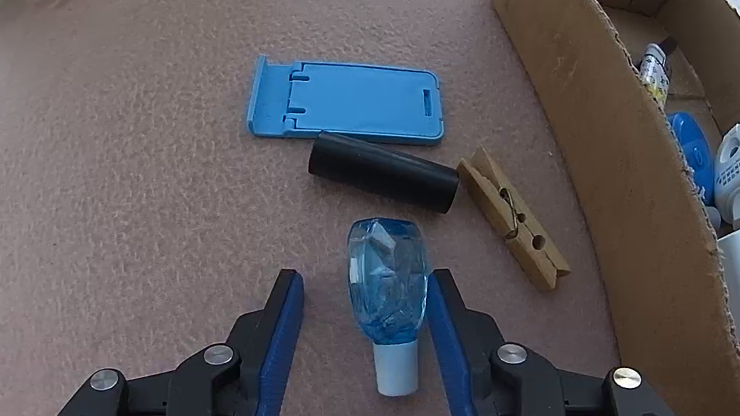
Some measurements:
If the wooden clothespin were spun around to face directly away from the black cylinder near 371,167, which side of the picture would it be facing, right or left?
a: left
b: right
b
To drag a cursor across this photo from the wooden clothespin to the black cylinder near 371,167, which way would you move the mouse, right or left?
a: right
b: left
b
